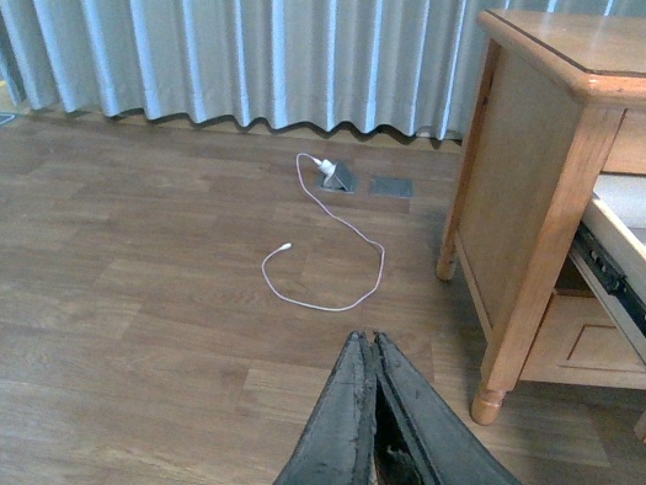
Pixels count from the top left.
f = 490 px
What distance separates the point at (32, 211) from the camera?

About 120.1 cm.

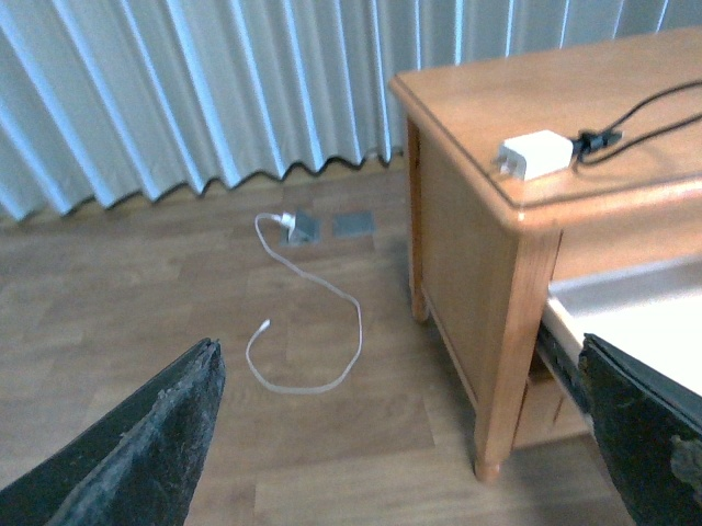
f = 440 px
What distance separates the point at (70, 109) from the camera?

About 132.5 cm.

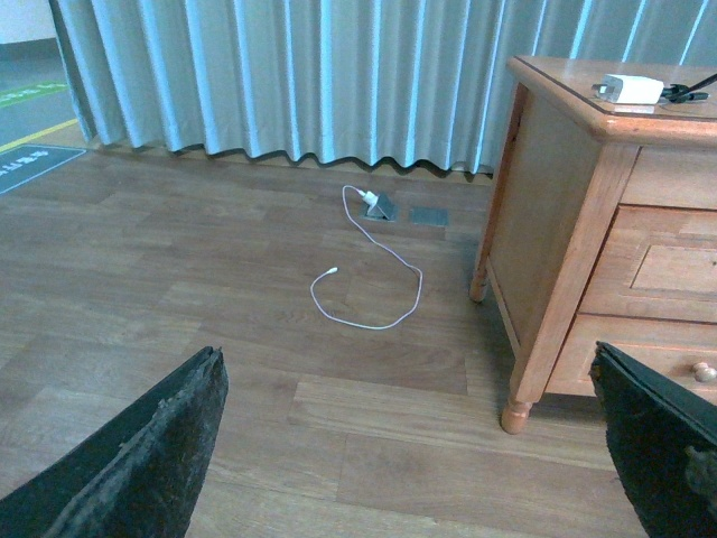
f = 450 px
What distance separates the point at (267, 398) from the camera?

About 78.4 cm.

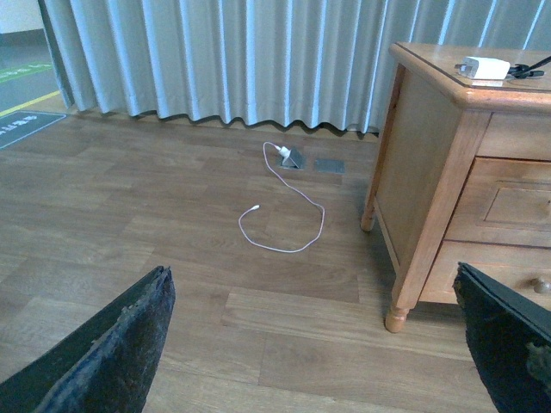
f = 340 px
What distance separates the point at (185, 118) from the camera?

About 178.9 cm.

